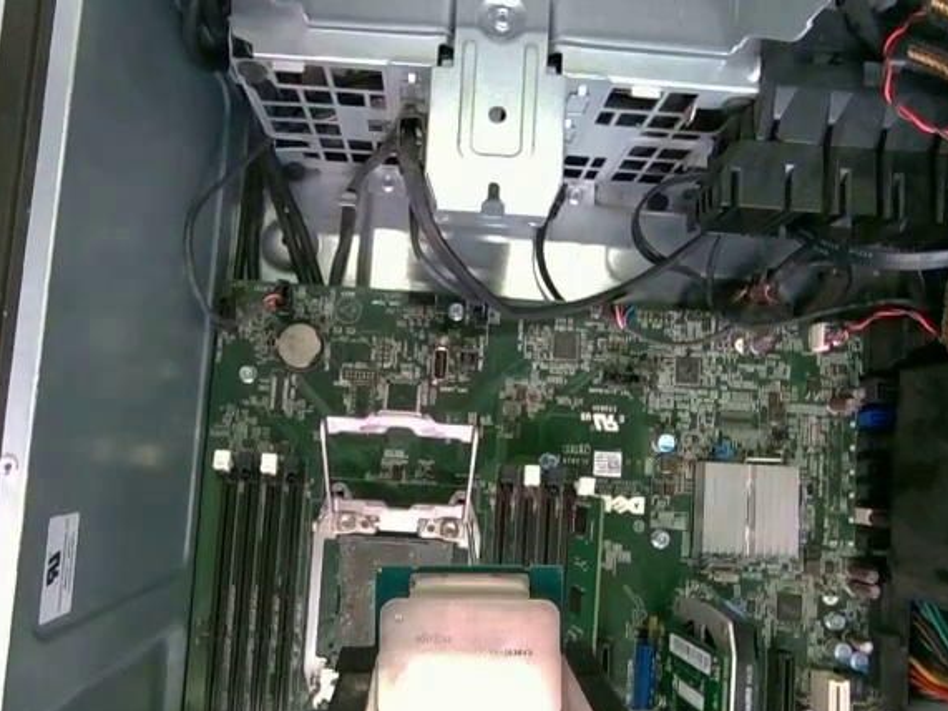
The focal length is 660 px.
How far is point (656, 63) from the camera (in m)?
0.24
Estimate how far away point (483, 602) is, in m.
0.16
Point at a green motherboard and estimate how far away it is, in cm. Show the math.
Location: (610, 431)
Endpoints: (200, 510), (852, 536)
Size in pixels = sqrt((852 - 200)^2 + (536 - 510)^2) = 653 px
Actual size: about 30.0 cm
Depth = focal length * actual size / size in pixels = 660 * 30.0 / 653 = 30.3 cm
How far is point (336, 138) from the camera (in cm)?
29.6
